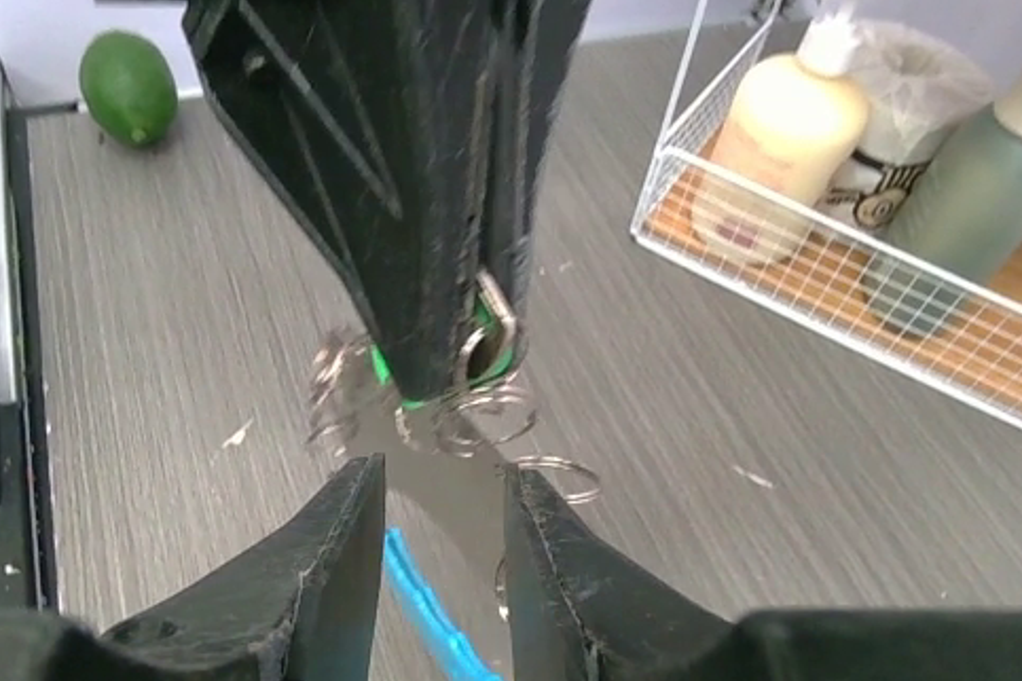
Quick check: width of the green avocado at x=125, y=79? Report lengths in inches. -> around 2.4 inches
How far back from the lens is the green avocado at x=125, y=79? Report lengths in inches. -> around 21.9 inches
